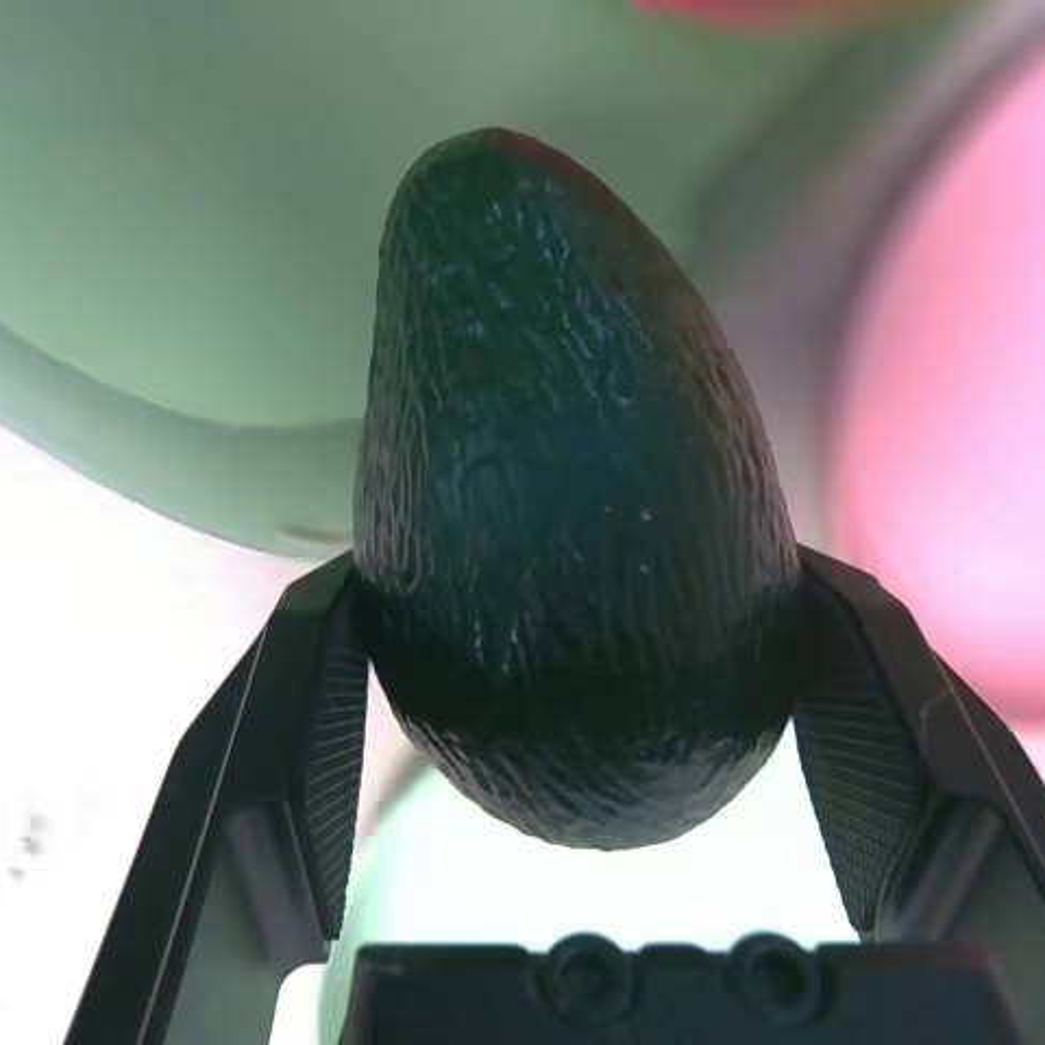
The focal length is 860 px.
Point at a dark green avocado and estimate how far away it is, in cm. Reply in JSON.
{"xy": [578, 554], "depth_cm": 9.2}
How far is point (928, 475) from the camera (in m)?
0.224
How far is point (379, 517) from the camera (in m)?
0.106
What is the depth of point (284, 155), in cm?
17.7
